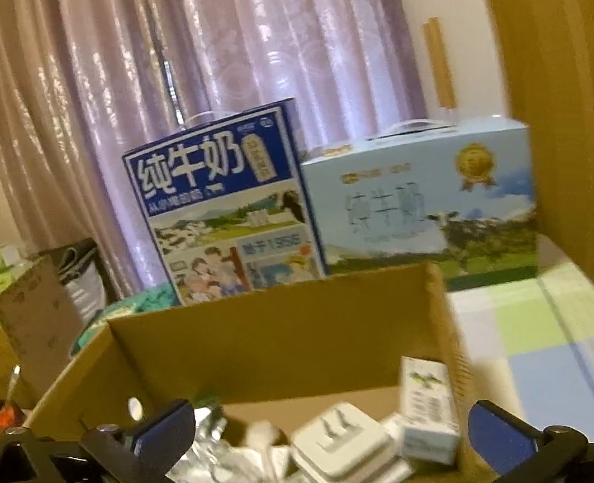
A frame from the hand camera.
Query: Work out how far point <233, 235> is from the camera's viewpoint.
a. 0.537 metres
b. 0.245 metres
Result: a
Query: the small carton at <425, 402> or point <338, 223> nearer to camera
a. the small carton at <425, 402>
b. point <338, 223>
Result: a
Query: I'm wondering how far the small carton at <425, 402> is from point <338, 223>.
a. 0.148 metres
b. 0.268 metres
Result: b
